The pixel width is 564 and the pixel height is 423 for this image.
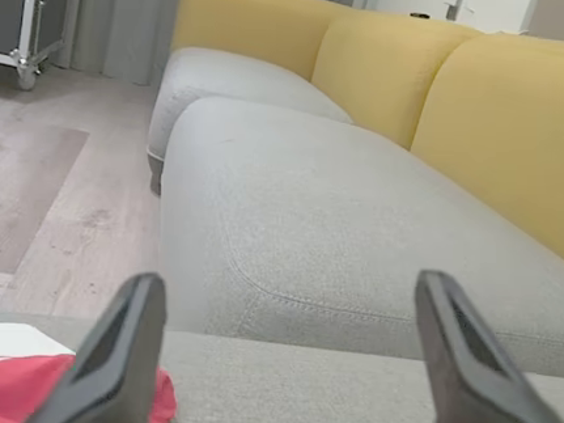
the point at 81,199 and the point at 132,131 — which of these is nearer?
the point at 81,199

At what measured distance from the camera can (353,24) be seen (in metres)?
2.391

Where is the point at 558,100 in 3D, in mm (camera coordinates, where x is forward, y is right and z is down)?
(1149, 494, -199)

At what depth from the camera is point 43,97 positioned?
264.6cm

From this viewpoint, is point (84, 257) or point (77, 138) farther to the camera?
point (77, 138)

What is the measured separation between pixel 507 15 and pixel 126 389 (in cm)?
212.2

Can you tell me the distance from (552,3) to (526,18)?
0.343ft

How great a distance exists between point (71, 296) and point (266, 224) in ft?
1.883

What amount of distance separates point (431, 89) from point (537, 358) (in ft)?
3.682

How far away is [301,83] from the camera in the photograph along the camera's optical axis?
92.95 inches

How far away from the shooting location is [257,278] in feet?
2.076

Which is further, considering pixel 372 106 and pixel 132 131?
pixel 132 131

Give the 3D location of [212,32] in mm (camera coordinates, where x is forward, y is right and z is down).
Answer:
(2749, -292, -758)

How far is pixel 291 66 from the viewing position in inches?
110.30

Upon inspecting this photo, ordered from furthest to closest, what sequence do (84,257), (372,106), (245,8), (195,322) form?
(245,8), (372,106), (84,257), (195,322)

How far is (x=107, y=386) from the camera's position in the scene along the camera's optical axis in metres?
0.079

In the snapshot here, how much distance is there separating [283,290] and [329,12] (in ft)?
7.730

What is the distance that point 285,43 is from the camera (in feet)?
9.111

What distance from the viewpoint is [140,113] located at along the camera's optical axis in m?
2.804

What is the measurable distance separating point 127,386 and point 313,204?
733mm

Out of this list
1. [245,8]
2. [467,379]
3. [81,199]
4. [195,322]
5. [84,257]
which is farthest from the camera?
[245,8]

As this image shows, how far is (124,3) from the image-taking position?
3433 mm

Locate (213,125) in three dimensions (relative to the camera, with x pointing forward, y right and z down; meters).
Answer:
(1.241, -0.130, -0.165)
